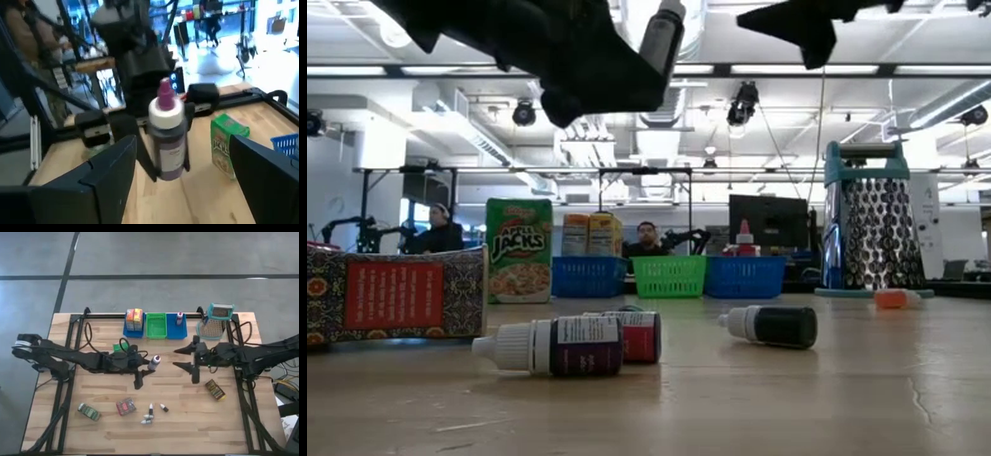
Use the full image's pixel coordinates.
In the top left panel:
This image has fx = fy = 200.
Ignoring left-right and up-down, how far ahead of the fingers along the gripper's axis is the bottle seen at 168,134?

0.054 meters

Left or right of the gripper: the bottle seen at 168,134?

Left

